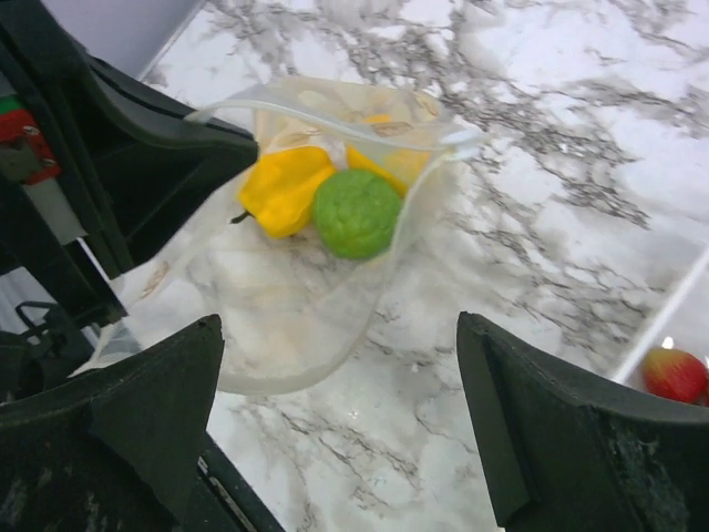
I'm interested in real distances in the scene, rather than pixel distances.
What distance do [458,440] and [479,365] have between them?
0.243 meters

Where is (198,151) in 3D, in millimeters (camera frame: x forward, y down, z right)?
(170, -46, -63)

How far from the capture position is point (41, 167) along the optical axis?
104 mm

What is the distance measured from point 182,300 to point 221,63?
280 millimetres

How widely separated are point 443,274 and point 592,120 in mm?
179

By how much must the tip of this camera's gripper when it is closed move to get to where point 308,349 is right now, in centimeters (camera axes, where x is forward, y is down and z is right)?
(24.3, 5.3, -3.9)

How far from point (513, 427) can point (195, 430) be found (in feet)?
0.280

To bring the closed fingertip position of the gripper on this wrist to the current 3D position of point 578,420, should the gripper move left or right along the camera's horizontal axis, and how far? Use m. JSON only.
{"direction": "right", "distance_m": 0.042}

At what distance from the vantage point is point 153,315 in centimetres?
45.4

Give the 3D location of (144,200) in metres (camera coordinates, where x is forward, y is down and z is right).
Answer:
(0.165, -0.026, -0.082)

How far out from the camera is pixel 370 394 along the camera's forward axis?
367mm

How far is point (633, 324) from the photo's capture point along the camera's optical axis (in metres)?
0.319

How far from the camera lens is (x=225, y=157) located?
0.615 ft

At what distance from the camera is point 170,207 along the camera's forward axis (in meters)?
0.183

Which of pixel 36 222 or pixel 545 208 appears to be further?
pixel 545 208

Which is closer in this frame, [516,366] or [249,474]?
[516,366]

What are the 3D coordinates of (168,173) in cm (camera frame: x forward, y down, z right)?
(16.7, -3.7, -7.3)

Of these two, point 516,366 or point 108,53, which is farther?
point 108,53

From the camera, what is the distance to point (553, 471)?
0.261ft

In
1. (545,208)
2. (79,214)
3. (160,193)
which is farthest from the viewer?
(545,208)

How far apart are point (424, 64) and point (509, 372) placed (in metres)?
0.392

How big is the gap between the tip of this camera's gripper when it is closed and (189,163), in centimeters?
9.0

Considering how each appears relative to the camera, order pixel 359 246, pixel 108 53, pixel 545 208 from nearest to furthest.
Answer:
pixel 359 246 → pixel 545 208 → pixel 108 53

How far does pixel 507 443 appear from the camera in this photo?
0.335 ft

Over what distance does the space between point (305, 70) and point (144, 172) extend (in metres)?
0.356

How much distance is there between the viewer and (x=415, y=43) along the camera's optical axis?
16.90 inches

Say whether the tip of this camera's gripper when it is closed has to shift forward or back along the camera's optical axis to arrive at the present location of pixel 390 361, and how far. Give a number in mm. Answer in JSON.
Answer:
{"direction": "forward", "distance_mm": 218}
